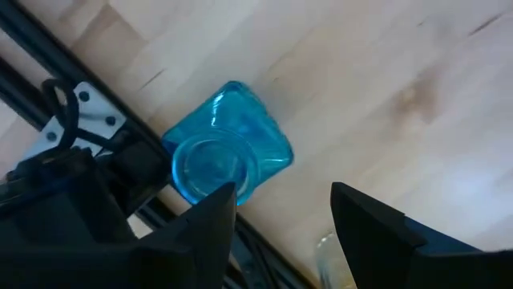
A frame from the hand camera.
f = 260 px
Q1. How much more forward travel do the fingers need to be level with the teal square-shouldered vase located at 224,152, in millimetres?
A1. 37 mm.

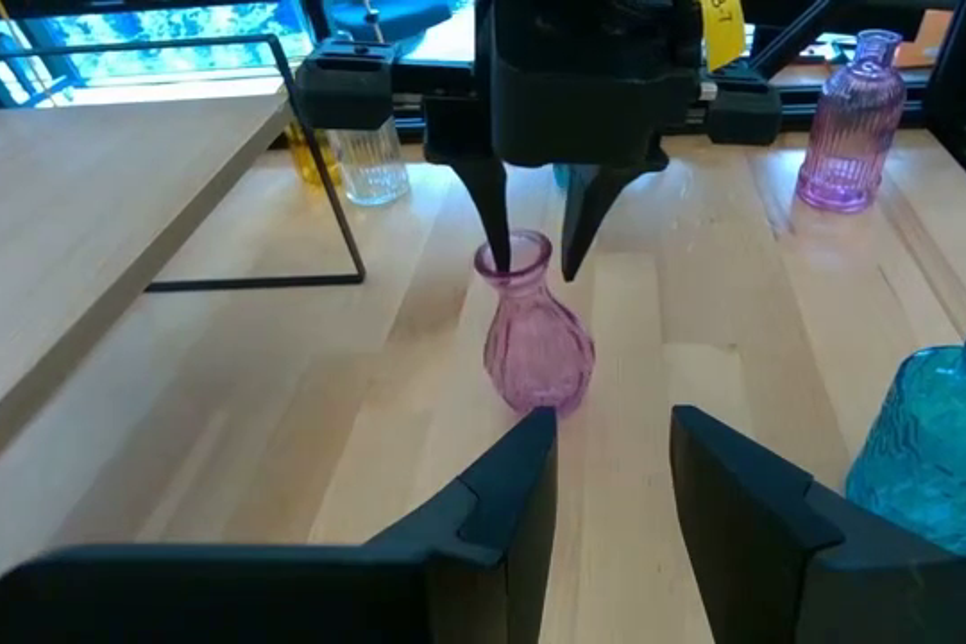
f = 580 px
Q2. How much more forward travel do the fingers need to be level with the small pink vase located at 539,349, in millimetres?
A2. 179 mm.

